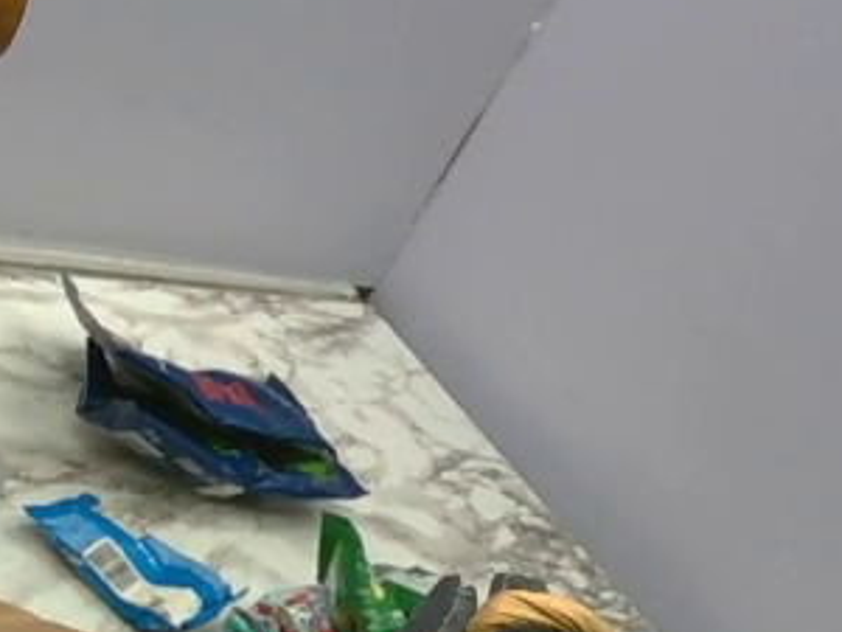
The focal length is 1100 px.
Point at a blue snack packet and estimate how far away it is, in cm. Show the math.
Position in the image: (237, 433)
Edges: (87, 361), (363, 494)
Apparent span = √((363 - 87)² + (494 - 361)²) = 306 px
True span ≈ 19.5 cm
Depth = focal length × true span / apparent span = 1100 × 19.5 / 306 = 70.1 cm
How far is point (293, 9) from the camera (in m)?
0.830
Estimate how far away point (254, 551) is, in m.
0.709
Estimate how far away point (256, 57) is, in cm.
84.1
